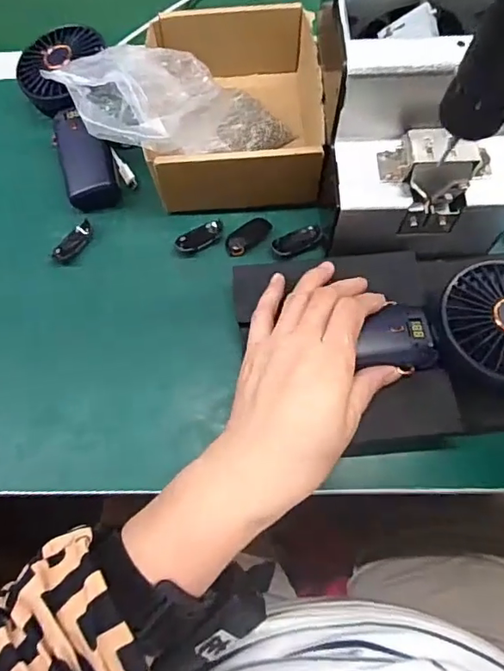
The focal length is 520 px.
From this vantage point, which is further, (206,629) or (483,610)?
(483,610)

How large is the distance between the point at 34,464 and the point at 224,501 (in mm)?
165

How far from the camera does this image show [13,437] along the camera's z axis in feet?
1.267

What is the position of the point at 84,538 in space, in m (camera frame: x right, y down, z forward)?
(-0.094, 0.111, 0.296)

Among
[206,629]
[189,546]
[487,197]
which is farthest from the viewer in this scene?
[487,197]

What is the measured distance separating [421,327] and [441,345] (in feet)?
0.065

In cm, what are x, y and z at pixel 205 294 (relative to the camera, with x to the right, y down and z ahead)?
(-3.8, -3.5, 40.9)

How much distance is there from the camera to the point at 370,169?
13.99 inches

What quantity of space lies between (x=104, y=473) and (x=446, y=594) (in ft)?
1.175

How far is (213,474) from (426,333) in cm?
16.7

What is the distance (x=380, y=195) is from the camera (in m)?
0.352

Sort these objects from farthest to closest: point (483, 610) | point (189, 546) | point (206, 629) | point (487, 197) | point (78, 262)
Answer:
point (483, 610)
point (78, 262)
point (487, 197)
point (206, 629)
point (189, 546)

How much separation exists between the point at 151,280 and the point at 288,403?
17.6 cm

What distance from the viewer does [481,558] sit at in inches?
21.20

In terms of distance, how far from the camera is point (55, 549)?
0.968 feet

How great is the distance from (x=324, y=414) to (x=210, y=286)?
0.157 meters

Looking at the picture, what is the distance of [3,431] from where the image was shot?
0.389m

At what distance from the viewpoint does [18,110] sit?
1.915 feet

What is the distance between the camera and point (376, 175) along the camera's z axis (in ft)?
1.163

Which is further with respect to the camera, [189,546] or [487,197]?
[487,197]

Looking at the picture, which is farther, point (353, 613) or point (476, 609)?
point (476, 609)

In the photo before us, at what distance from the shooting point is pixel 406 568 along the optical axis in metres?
0.541

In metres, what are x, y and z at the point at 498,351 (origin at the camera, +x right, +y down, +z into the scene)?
(0.156, 0.008, 0.340)
